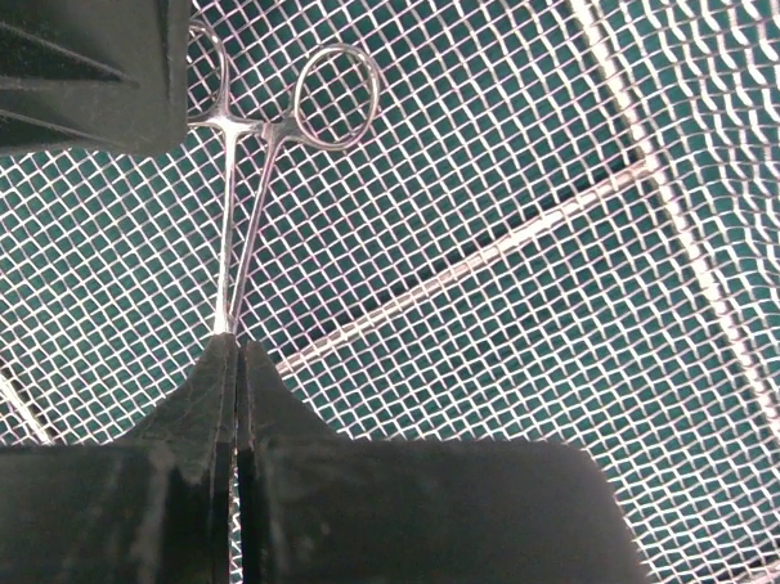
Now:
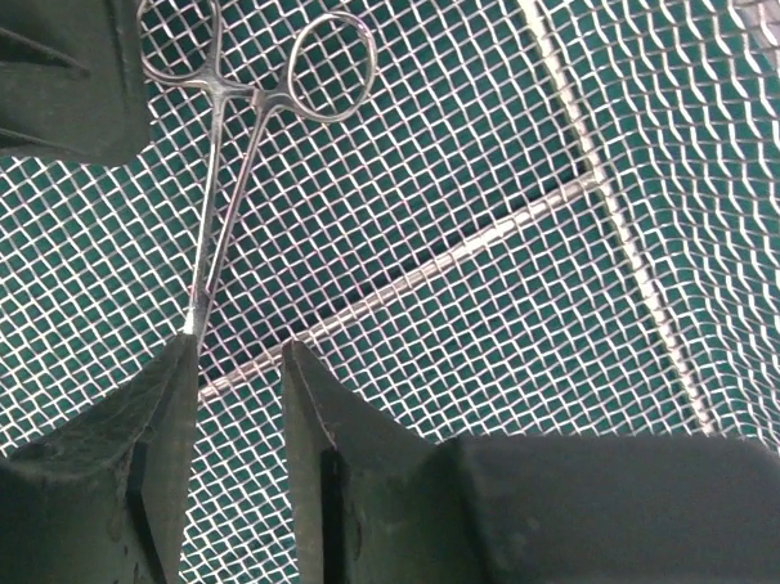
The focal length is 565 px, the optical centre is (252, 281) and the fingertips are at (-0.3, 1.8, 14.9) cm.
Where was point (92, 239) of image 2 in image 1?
[121, 232]
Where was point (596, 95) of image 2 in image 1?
[648, 82]
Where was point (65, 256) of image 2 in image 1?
[96, 247]
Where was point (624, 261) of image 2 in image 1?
[680, 251]
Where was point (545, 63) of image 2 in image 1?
[592, 52]
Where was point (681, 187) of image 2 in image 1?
[741, 173]
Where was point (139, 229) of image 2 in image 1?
[166, 221]
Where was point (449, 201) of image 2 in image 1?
[494, 193]
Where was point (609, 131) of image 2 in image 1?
[662, 118]
